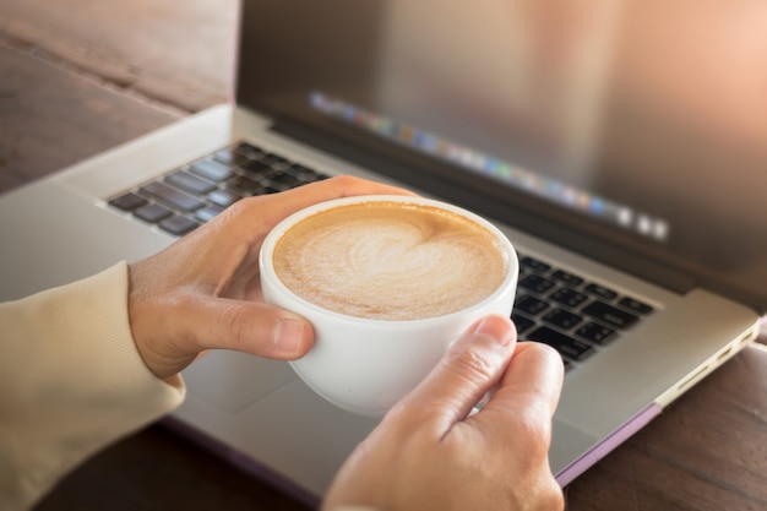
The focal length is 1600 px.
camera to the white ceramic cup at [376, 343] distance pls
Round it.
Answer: The camera is 57 cm from the white ceramic cup at [376, 343].
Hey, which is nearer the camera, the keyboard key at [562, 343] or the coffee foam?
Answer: The coffee foam is closer to the camera.
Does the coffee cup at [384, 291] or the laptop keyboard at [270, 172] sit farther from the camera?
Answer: That's the laptop keyboard.
